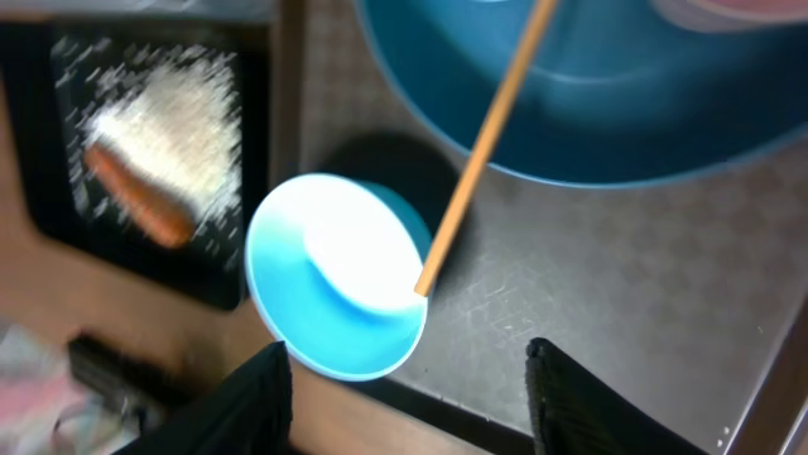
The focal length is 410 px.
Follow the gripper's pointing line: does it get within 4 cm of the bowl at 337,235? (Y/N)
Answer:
N
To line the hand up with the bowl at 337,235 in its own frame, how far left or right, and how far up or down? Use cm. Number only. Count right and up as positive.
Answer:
(-4.2, -4.8)
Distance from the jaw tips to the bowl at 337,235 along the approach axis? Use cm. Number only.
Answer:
17.2
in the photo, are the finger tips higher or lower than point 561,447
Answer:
higher
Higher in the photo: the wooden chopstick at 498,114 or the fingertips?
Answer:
the wooden chopstick at 498,114
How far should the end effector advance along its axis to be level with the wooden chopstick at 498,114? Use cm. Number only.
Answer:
9.2
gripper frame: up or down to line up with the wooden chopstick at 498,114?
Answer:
up
